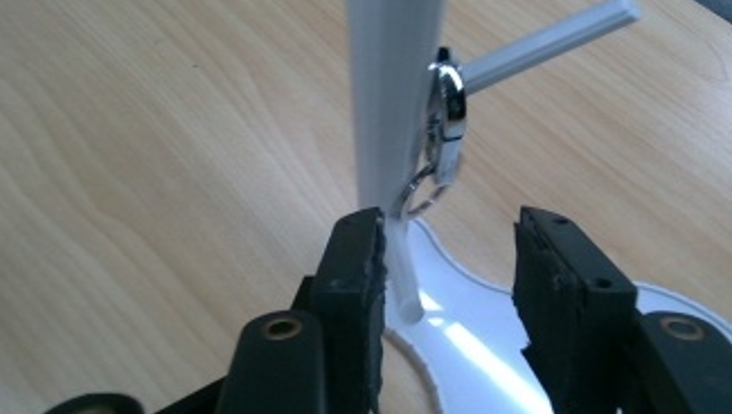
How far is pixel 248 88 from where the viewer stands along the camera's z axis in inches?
11.84

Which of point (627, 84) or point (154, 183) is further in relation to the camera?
point (627, 84)

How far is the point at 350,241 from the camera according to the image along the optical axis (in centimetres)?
9.2

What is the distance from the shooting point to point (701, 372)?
5.6 cm

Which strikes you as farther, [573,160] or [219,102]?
[219,102]

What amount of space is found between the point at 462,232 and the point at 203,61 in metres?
0.189

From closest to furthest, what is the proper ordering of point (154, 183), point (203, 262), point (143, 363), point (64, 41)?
point (143, 363)
point (203, 262)
point (154, 183)
point (64, 41)

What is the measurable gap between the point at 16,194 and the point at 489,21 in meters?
0.294

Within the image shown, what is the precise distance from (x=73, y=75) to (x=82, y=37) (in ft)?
0.097

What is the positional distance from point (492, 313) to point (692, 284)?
4.44 inches

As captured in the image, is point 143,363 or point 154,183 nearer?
point 143,363

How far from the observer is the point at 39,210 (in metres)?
0.271

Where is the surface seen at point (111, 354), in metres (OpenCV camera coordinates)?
(-0.118, 0.069, 0.237)

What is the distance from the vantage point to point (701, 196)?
0.857 ft

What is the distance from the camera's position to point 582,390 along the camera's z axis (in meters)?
0.075

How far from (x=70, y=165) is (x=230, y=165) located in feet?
0.284

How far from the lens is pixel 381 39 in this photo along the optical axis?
9.9 centimetres

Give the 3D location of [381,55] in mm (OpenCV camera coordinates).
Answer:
(4, -32, 103)

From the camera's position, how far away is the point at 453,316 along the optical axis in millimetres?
226

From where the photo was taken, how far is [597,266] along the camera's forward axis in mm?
77

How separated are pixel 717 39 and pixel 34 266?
1.404 feet

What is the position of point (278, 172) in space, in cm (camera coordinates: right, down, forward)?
(-4.7, -1.9, 27.6)

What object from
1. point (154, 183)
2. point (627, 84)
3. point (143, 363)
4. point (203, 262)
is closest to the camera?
point (143, 363)
